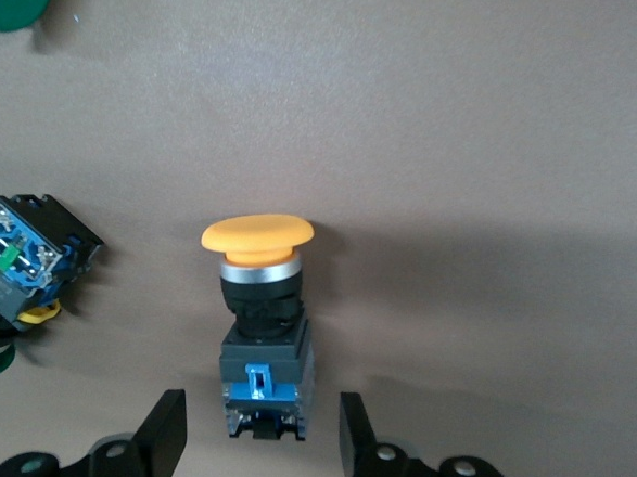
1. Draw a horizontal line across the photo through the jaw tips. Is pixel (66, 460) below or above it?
below
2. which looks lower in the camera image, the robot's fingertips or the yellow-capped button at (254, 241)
the robot's fingertips
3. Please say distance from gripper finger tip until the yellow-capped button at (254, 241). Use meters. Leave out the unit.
0.070
